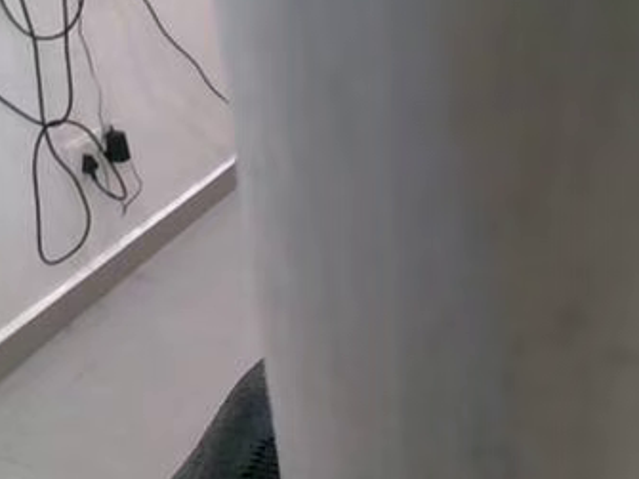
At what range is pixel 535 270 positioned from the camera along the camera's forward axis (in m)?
0.054

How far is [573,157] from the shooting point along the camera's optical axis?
5.1 cm

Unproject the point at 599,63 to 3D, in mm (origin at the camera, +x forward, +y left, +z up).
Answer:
(49, -19, 12)

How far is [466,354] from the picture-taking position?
0.187 ft

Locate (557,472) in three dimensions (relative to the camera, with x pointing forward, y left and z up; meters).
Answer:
(0.058, -0.019, -0.018)

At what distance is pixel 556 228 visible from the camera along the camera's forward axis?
0.053 meters

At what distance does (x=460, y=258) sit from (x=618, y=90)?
0.052ft

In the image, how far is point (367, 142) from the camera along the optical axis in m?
0.055

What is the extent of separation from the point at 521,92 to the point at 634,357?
0.021 metres

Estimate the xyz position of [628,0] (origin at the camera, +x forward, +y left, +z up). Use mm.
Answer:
(48, -20, 15)

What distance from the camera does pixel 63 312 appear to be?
1.303 metres

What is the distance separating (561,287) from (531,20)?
1.9 cm

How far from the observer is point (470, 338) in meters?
0.056

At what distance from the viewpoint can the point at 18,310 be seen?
1.232m

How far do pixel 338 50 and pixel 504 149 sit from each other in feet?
0.044

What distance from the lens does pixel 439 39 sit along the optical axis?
2.01 inches
